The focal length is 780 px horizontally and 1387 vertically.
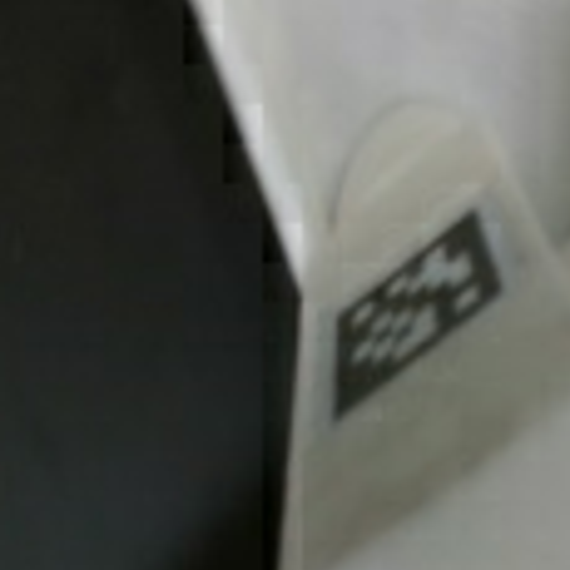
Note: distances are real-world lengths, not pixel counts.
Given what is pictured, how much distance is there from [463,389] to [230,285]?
0.09 metres

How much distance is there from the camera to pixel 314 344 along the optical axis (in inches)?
4.05

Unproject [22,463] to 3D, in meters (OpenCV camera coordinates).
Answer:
(-0.055, 0.021, 0.168)

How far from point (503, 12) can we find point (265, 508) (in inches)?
2.92

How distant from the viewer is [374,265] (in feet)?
0.36

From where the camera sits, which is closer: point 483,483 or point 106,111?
point 483,483

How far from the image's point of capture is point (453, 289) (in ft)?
0.29

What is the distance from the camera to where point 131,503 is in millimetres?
168

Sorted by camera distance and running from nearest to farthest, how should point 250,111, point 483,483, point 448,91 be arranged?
point 483,483
point 250,111
point 448,91

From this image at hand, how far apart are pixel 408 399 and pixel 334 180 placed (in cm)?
7.4

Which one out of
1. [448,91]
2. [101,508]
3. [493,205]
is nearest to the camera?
[493,205]

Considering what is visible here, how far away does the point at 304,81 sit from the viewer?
0.487ft

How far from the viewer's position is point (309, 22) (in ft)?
0.48

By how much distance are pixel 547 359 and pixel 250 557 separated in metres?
0.11

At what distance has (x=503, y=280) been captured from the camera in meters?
0.08

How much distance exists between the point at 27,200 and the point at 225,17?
0.06 meters

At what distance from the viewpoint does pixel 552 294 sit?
7.5cm

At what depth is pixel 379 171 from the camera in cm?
14.7

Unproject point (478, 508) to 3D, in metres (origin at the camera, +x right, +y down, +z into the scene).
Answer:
(0.016, 0.011, 0.064)

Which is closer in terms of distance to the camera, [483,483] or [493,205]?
[483,483]

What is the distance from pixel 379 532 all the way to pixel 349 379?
25 mm

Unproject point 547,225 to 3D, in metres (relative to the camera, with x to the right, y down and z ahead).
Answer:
(0.051, -0.007, 0.150)
